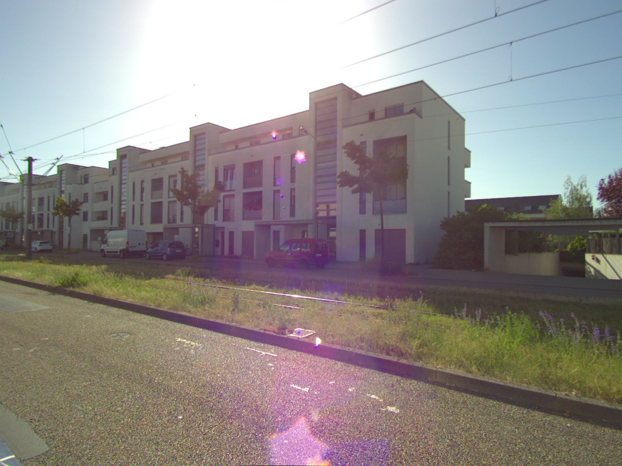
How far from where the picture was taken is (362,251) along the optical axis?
92.5 feet

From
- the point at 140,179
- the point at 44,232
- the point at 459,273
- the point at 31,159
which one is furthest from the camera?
the point at 44,232

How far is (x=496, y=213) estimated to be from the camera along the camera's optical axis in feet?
84.5

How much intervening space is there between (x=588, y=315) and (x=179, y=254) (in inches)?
1076

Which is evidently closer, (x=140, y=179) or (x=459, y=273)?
(x=459, y=273)

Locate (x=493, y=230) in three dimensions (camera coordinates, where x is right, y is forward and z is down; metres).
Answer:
(9.66, 21.33, -0.13)

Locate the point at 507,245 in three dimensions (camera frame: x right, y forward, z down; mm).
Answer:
(11351, 23375, 681)

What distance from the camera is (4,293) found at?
32.7 feet

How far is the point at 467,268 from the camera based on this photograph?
893 inches

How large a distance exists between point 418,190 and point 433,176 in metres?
3.24

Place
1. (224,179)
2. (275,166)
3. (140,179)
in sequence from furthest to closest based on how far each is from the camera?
1. (140,179)
2. (224,179)
3. (275,166)

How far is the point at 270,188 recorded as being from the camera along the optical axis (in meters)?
33.4

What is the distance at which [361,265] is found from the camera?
2456 centimetres

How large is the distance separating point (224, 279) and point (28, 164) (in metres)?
21.2

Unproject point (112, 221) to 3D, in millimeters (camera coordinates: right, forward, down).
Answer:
(-26217, 49556, -1404)

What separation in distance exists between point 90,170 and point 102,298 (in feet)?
187

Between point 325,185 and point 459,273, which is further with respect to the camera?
point 325,185

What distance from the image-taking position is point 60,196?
51.4 m

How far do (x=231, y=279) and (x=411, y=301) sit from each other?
8150 mm

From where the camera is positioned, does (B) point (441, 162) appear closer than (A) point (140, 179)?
Yes

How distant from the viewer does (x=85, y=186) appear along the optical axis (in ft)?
189

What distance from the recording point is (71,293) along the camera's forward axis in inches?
369

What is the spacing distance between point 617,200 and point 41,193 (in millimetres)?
75521
